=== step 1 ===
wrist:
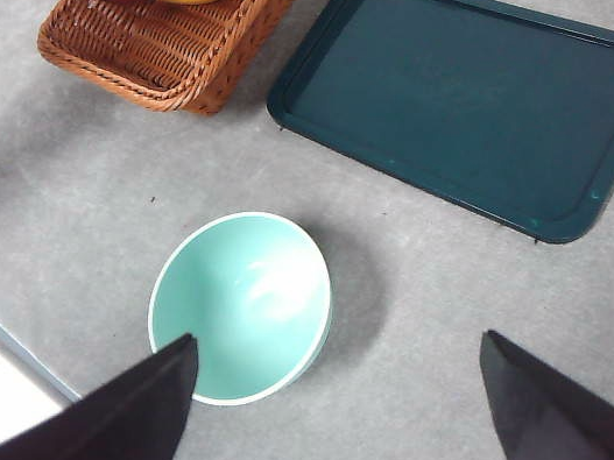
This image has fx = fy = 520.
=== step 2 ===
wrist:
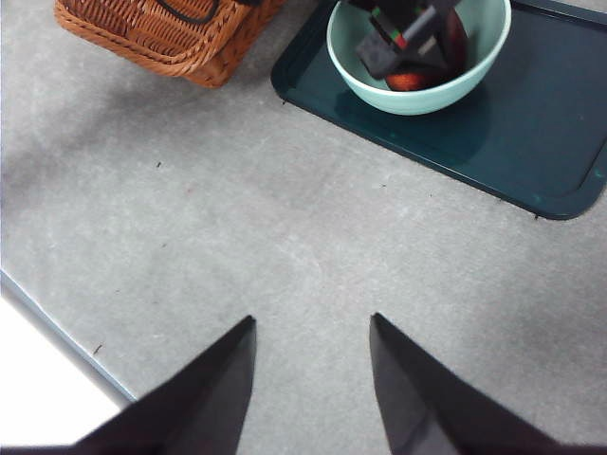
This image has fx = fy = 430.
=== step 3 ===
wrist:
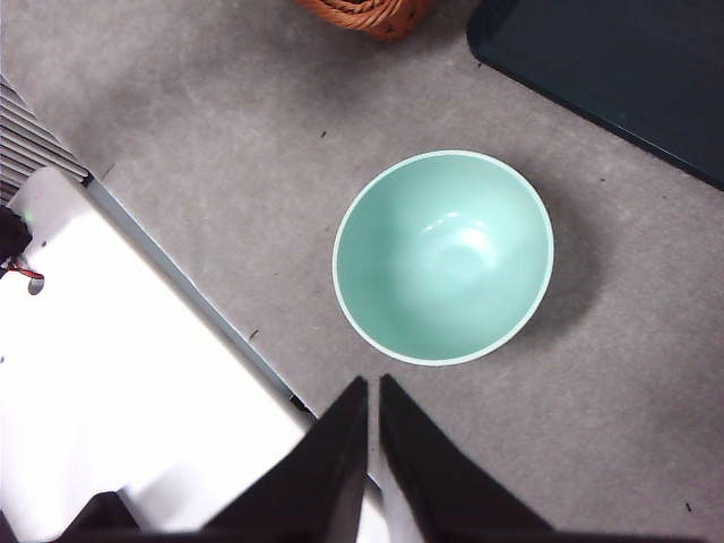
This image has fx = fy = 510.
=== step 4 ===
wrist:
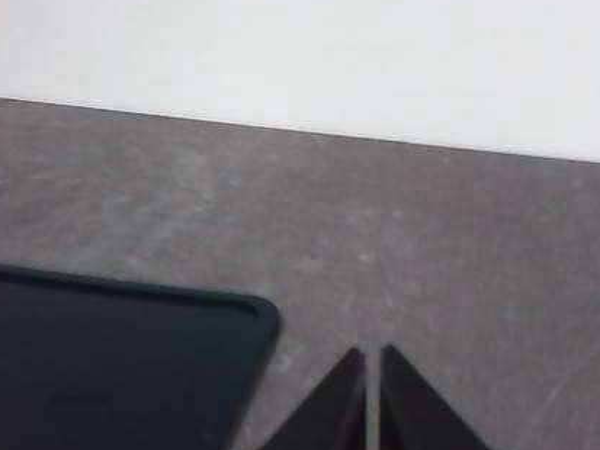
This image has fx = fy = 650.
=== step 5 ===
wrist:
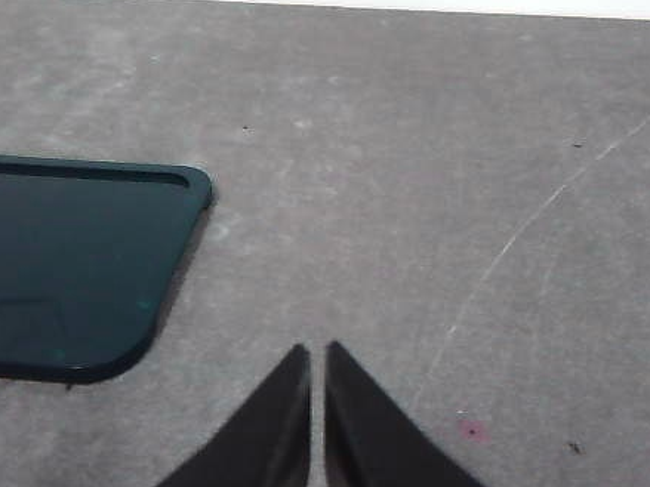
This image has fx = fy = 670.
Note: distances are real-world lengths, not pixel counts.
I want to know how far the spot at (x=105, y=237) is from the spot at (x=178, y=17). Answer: 37.1 centimeters.
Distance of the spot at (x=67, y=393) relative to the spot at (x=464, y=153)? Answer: 28.1 centimeters.
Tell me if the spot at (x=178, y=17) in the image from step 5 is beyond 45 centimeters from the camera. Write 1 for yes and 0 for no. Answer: 1
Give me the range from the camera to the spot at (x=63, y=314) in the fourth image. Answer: 41.3 centimeters.
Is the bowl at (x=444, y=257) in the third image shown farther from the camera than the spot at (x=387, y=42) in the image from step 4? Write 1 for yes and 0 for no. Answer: 0
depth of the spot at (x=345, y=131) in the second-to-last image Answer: 72.4 centimeters.
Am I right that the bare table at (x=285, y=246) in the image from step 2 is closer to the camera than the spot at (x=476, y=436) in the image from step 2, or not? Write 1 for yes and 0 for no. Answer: 0
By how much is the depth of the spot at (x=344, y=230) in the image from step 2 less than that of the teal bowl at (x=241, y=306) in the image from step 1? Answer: 7.3 centimeters.
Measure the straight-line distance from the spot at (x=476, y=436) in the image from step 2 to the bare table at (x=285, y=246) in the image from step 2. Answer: 25.5 centimeters.
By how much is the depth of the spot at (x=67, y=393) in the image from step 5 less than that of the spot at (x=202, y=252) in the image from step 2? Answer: 6.8 centimeters.
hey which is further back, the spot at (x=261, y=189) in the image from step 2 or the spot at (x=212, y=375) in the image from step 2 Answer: The spot at (x=261, y=189) in the image from step 2.
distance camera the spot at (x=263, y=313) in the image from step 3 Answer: 36.3 centimeters.
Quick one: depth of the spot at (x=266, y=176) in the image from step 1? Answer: 41.9 centimeters.
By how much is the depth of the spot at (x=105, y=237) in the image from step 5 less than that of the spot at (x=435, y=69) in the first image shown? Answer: 5.6 centimeters.
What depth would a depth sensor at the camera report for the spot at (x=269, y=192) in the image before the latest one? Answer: 59.0 centimeters.
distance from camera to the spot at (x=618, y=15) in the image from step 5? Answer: 65.5 centimeters.
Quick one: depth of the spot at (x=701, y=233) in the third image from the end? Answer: 28.0 centimeters.
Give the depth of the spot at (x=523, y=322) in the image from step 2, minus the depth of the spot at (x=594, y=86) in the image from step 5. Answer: -26.5 centimeters.
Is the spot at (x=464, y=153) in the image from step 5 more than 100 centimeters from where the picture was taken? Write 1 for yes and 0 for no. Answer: 0
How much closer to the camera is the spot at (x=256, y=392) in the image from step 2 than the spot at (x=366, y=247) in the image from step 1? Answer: 8.4 centimeters.
